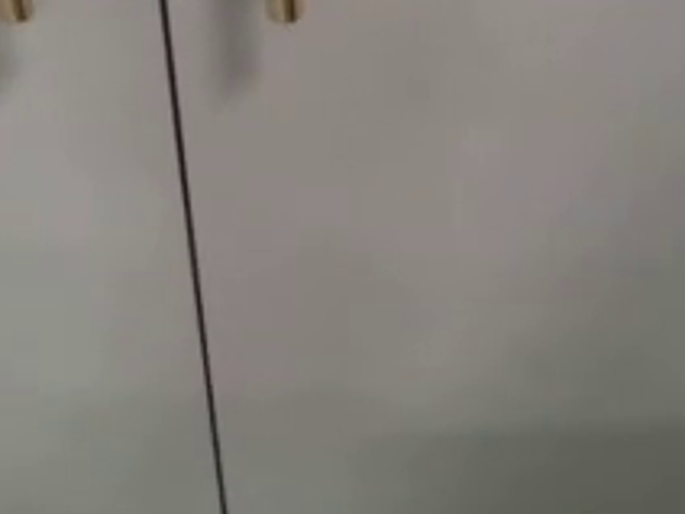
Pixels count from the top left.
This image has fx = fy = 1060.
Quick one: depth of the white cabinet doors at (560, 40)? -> 0.338 m
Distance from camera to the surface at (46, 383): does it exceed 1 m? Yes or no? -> No
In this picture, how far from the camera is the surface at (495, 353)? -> 0.460 m
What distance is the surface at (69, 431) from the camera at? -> 0.493 m
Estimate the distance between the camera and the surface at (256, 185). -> 0.382 m
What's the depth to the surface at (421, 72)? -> 0.346 m
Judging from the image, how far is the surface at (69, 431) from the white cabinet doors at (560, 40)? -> 0.294 m
